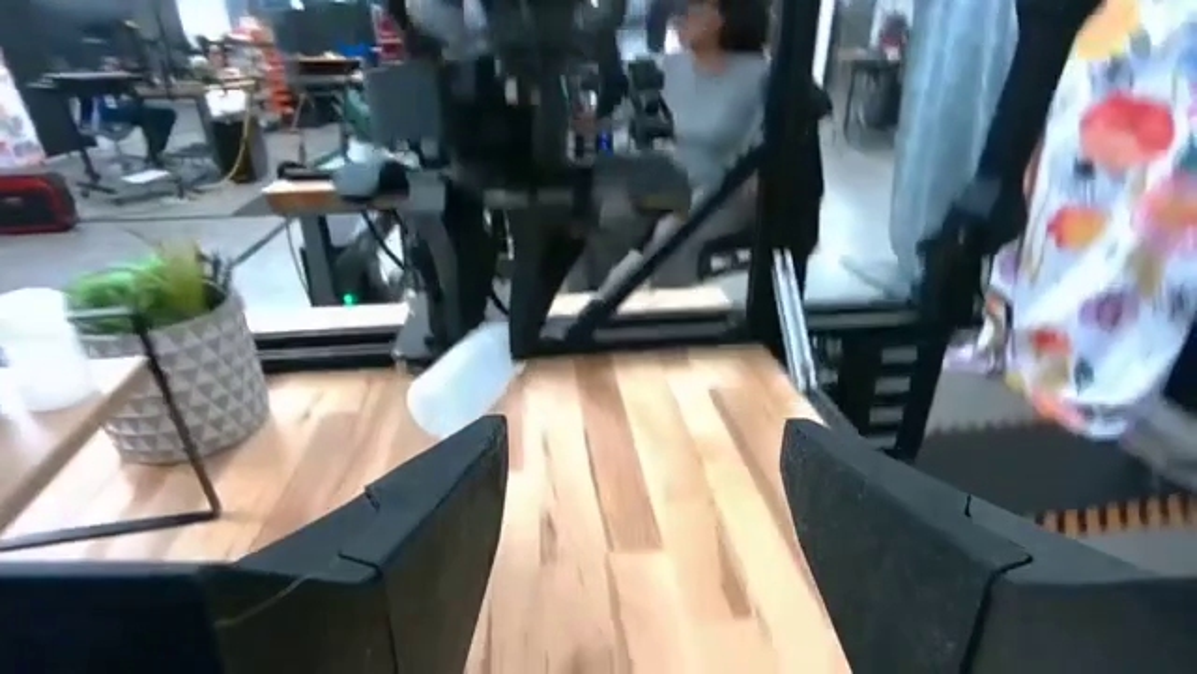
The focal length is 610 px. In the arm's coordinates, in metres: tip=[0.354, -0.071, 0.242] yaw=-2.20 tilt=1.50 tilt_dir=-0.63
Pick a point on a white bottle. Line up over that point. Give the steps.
White bottle: at (47, 371)
Spot straight below the gripper: below the picture
Gap right in the picture: about -0.319 m
Gap up in the picture: about 0.206 m
Picture right, in the arm's axes = (cos(yaw), sin(yaw)) = (cos(-2.20), sin(-2.20)) = (-0.589, -0.808)
Picture up, in the arm's axes = (-sin(yaw), cos(yaw)) = (0.808, -0.589)
Move = gap right * picture right + gap up * picture up = -0.319 * (-0.589, -0.808) + 0.206 * (0.808, -0.589) = (0.354, 0.136) m
Goal = tip + move = (0.354, -0.071) + (0.354, 0.136) = (0.708, 0.065) m
Distance to move = sqrt(0.354^2 + 0.136^2) = 0.379 m
Lined up already (within 0.02 m)? 0.379 >= 0.02, so no
